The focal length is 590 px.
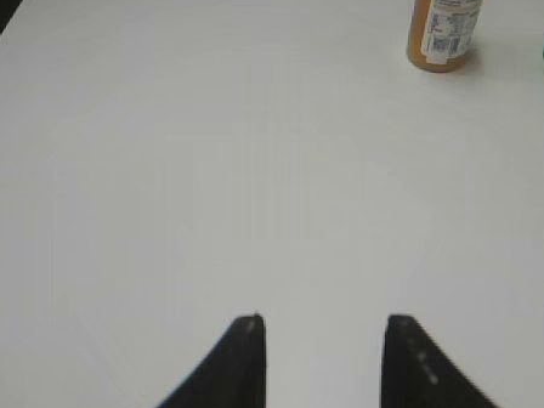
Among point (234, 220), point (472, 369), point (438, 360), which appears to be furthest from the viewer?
point (234, 220)

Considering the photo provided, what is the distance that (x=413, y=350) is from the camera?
99 mm

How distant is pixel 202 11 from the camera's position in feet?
1.775

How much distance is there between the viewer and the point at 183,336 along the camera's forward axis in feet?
1.135

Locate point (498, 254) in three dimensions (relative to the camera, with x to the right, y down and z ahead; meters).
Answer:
(0.145, 0.032, 0.373)

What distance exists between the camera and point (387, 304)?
1.162 feet

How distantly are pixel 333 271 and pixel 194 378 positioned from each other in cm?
28.2

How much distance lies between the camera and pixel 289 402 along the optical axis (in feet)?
1.050

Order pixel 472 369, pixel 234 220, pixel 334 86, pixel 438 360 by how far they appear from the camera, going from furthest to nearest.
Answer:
pixel 334 86, pixel 234 220, pixel 472 369, pixel 438 360

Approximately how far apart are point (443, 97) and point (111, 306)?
0.959ft

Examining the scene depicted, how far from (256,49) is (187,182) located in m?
0.154

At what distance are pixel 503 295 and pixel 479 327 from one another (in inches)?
1.10

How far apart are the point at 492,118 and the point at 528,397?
0.718ft

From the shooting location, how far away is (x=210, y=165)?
426 millimetres

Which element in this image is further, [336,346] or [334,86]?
[334,86]

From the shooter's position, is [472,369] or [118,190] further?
[118,190]

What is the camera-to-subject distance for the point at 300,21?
1.740 ft

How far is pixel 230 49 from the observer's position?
507mm

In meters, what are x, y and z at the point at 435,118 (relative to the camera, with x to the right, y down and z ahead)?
(0.126, -0.066, 0.451)

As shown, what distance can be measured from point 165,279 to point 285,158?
12.4 cm

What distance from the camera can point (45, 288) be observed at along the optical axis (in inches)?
14.51

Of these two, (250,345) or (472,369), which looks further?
(472,369)

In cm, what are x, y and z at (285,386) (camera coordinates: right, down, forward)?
(0.8, 10.0, 32.6)
